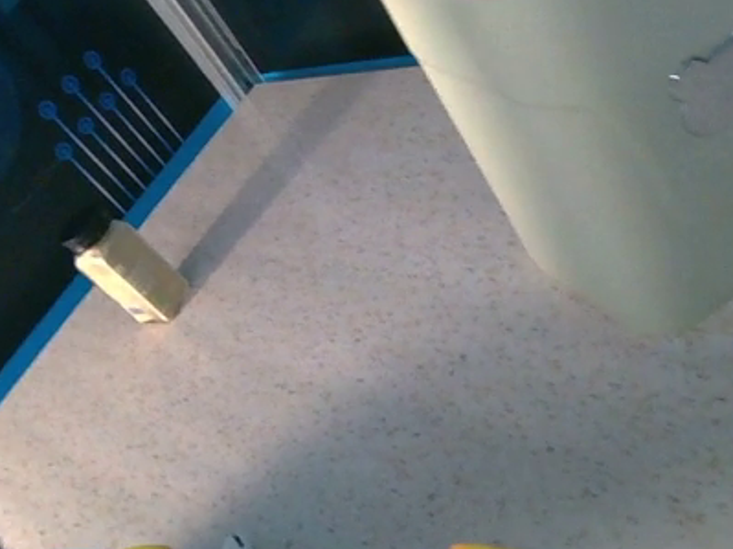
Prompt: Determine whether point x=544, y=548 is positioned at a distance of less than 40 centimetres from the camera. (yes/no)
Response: Yes

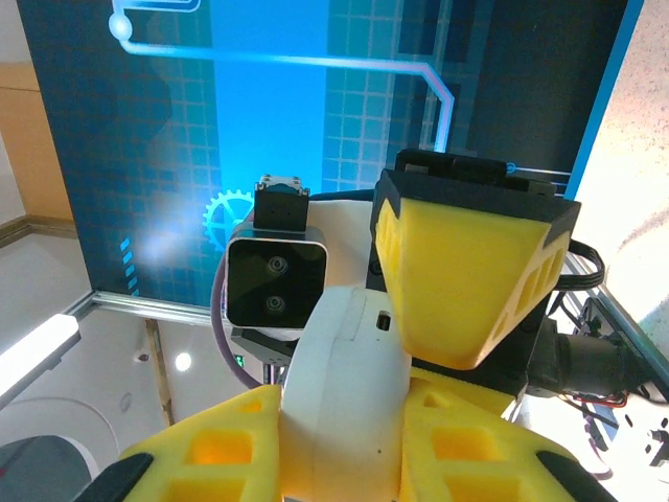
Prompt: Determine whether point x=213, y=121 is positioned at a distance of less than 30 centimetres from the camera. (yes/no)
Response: No

